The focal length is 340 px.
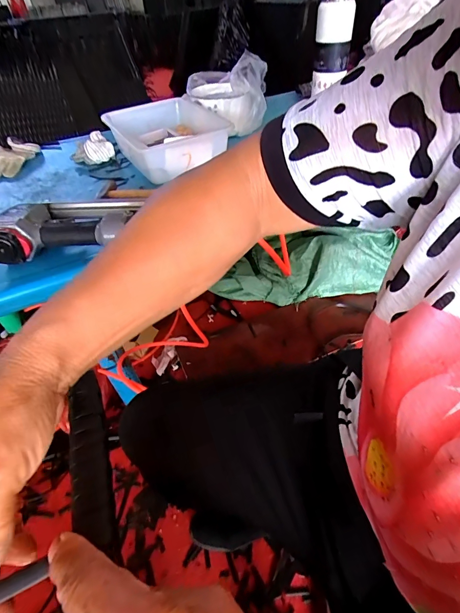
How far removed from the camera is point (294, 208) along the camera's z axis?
0.250 metres

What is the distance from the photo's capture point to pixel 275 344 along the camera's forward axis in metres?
1.000

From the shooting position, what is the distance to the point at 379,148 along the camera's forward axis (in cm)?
19.4

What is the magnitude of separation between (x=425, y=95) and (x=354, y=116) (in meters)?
0.035

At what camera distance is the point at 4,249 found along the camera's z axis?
1.605 ft

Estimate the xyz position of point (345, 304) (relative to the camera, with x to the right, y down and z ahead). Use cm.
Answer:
(36.9, -0.4, 109.5)

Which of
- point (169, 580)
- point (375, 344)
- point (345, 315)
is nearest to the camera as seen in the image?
point (375, 344)

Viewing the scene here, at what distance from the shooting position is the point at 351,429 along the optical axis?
32.5cm

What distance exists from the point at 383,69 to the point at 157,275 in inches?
6.85

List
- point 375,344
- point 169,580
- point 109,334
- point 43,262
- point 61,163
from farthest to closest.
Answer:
point 61,163 → point 169,580 → point 43,262 → point 375,344 → point 109,334

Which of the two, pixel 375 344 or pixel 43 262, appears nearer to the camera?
pixel 375 344

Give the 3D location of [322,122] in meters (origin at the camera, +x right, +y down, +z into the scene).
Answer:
(0.055, -0.110, 0.207)

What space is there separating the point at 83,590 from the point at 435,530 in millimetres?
175

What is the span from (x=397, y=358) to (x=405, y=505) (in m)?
0.086

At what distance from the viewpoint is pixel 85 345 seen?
0.198 metres

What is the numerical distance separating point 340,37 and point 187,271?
3.006 ft

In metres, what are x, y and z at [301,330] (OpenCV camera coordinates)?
(0.217, 0.073, 1.034)

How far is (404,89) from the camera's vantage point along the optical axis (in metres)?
0.182

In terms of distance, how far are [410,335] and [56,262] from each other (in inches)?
19.68

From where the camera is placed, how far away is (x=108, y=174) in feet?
2.491

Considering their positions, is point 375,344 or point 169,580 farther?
point 169,580

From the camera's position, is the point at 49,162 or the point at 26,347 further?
the point at 49,162

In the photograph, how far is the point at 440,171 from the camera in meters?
0.188
